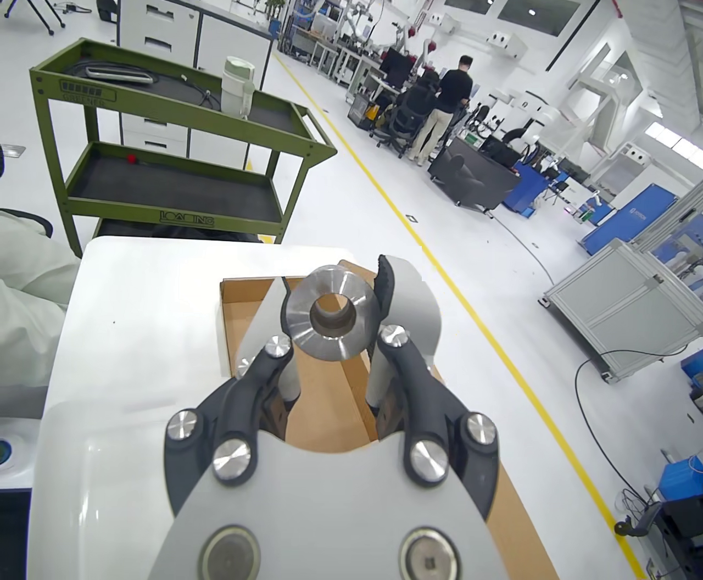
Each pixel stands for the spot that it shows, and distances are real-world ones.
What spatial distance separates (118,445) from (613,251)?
10.980 ft

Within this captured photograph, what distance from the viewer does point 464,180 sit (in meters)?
3.606

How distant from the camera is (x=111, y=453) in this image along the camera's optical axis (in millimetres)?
311

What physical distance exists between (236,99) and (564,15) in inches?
323.75

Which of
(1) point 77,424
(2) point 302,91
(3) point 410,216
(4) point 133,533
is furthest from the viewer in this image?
(2) point 302,91

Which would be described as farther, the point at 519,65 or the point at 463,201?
the point at 519,65

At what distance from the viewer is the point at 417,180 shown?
3696 millimetres

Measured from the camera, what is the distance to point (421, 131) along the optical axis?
3998mm

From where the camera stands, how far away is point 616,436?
69.37 inches

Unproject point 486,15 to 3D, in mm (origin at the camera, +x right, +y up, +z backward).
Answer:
(3627, 6634, -6064)

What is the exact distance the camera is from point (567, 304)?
248.3cm

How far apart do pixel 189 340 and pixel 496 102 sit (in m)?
5.032

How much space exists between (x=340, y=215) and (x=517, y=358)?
66.99 inches

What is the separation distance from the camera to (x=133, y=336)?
41.4 cm

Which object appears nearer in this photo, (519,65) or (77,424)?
(77,424)

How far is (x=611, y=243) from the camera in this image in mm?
2217

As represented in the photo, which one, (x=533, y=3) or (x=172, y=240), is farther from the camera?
(x=533, y=3)

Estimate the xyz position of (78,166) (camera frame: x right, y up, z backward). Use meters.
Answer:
(-0.801, 0.340, -0.747)

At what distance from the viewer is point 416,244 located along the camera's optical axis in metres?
2.323

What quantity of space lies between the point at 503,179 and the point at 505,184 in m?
0.108

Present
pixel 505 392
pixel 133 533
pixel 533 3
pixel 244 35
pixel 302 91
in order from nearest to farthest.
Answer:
pixel 133 533
pixel 244 35
pixel 505 392
pixel 302 91
pixel 533 3

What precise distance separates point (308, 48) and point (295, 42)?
0.295 meters

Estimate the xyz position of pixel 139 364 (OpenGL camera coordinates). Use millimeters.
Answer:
(-310, -132, -391)
